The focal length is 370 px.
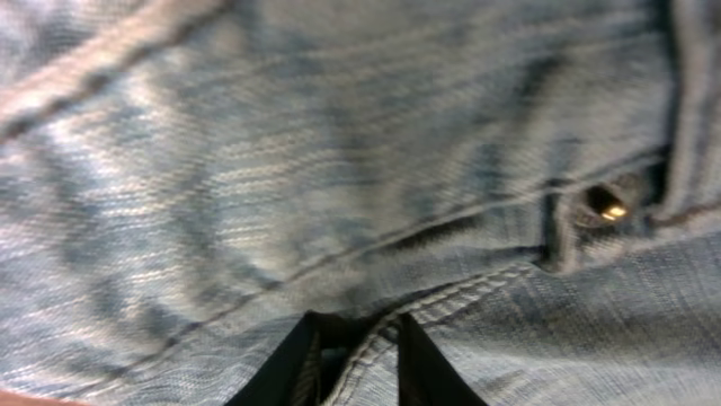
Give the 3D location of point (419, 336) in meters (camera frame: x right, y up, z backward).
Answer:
(0.012, -0.028, -0.078)

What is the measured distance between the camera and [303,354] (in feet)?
0.236

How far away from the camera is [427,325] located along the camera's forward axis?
0.100 meters

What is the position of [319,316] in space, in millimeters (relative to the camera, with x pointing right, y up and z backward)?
(-11, -29, -95)

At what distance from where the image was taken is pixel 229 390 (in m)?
0.113

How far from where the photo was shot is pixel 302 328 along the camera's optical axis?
0.083 m

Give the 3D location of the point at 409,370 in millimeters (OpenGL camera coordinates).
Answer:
(9, -32, -71)

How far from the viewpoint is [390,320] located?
0.097 meters

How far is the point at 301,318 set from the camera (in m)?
0.095

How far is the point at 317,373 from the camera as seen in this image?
90 mm

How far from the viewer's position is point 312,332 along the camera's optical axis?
3.26 inches

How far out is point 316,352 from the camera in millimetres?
86

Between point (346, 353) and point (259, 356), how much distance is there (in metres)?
0.025
